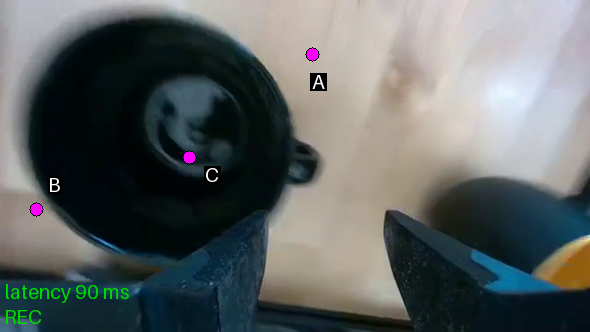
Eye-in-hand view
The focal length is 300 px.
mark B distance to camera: 207 mm
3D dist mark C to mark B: 115 mm
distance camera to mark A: 213 mm
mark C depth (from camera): 205 mm
